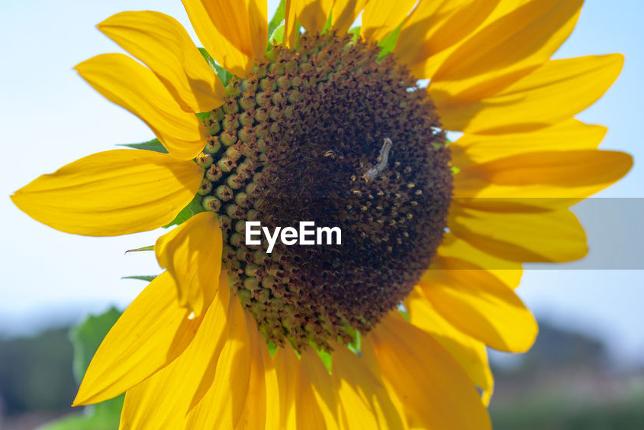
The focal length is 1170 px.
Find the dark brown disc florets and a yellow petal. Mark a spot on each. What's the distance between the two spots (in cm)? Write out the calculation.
Dark brown disc florets: pixel (329, 176), depth ≈ 41.0 cm
Yellow petal: pixel (207, 420), depth ≈ 37.8 cm
Offset across the image ≈ 8.9 cm
Depth offset = 41.0 - 37.8 = 3.2 cm
Distance = √(offset across the image² + depth offset²) = √(8.9² + 3.2²) = 9.5 cm
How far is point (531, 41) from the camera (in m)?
0.42
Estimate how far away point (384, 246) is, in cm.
42.5
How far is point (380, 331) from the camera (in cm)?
44.1
